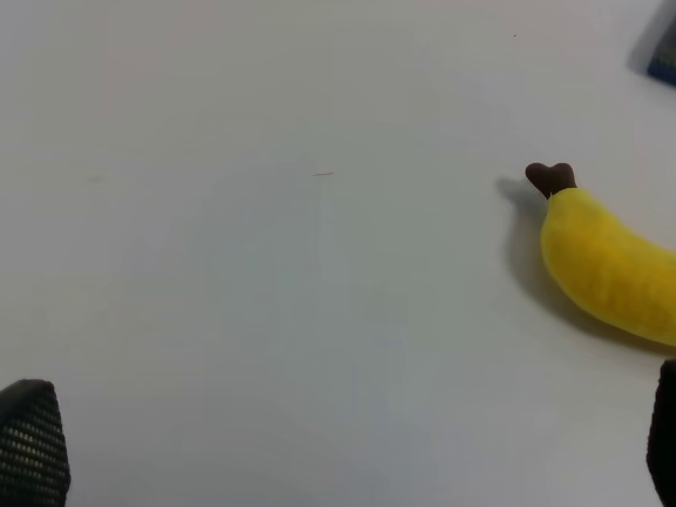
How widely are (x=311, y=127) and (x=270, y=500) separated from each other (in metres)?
0.247

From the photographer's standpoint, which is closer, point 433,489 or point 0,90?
point 433,489

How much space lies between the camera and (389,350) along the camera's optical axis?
0.396 meters

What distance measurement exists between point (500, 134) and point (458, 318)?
5.76 inches

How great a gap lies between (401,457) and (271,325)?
102 mm

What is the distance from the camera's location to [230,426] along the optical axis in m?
0.371

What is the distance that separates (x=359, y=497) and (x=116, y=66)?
0.345m

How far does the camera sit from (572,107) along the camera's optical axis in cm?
49.9

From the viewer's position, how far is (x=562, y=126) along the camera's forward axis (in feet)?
1.605

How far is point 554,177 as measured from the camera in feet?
1.426

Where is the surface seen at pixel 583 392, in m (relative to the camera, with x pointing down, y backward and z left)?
(0.074, -0.384, -0.131)

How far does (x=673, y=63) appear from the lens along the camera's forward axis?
19.68 inches

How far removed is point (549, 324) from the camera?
40.6 cm

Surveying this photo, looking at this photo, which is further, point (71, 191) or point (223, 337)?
point (71, 191)

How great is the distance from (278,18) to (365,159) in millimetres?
152

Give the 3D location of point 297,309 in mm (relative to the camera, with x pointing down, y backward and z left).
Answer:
(32, -409, 23)

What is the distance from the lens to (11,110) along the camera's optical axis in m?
0.490

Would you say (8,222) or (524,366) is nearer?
(524,366)

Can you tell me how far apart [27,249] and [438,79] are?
0.296 meters

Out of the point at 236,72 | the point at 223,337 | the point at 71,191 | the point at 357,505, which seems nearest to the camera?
the point at 357,505

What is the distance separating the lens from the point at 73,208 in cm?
44.6

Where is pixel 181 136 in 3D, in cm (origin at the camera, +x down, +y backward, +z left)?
(-7.8, -48.0, 10.5)

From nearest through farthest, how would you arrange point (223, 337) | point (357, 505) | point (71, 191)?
point (357, 505)
point (223, 337)
point (71, 191)
